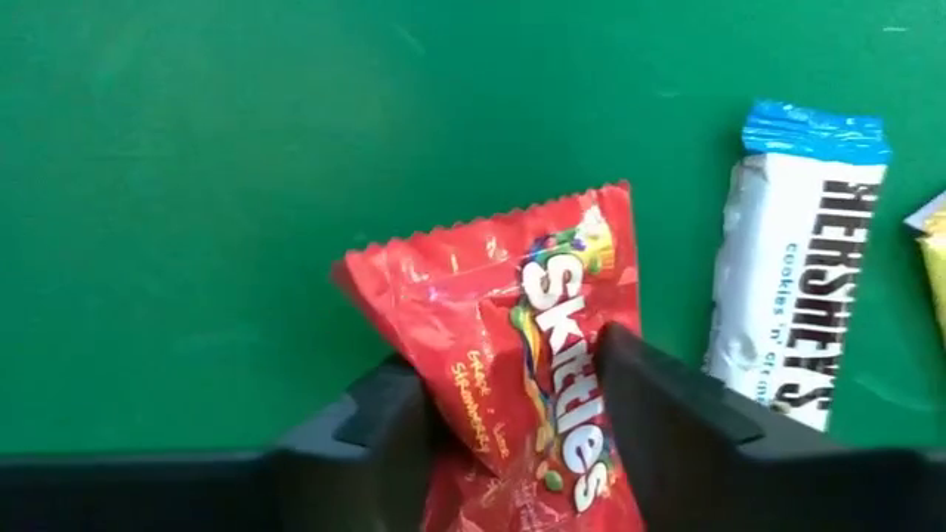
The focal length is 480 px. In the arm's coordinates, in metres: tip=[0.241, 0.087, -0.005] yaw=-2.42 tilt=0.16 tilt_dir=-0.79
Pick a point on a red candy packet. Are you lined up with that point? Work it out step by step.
Red candy packet: at (491, 294)
Going straight down, the gripper lands at: (527, 348)
Error right in the image ~ -0.008 m
Error up in the image ~ 0.018 m
Image right, in the arm's axes = (cos(yaw), sin(yaw)) = (cos(-2.42), sin(-2.42)) = (-0.751, -0.661)
Image up, in the arm's axes = (-sin(yaw), cos(yaw)) = (0.661, -0.751)
Move = error right * image right + error up * image up = -0.008 * (-0.751, -0.661) + 0.018 * (0.661, -0.751) = (0.018, -0.008) m
Goal = tip + move = (0.241, 0.087) + (0.018, -0.008) = (0.259, 0.079) m
Distance to move = sqrt(0.018**2 + (-0.008)**2) = 0.01970 m
Lined up (within 0.02 m)? 0.01970 < 0.02, so yes
